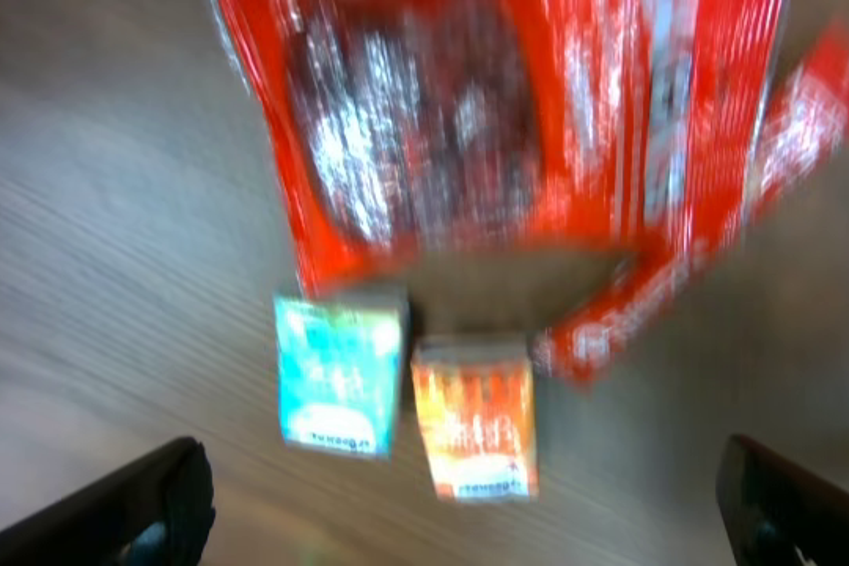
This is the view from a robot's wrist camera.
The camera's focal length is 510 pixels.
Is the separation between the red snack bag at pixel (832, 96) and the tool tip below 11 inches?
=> yes
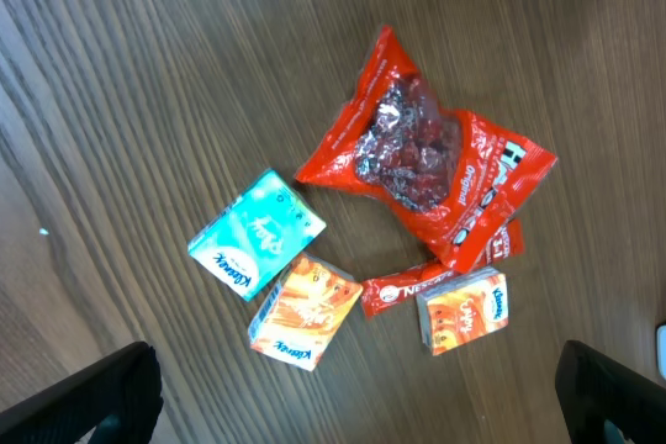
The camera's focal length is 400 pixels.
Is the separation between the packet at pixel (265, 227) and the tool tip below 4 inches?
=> no
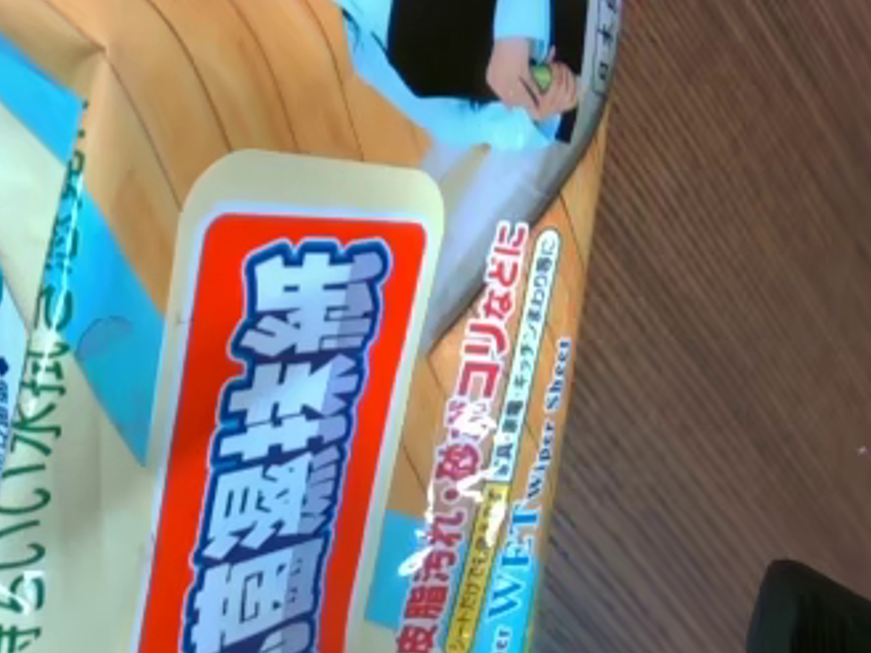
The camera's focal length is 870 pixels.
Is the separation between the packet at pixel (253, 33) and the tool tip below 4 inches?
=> yes
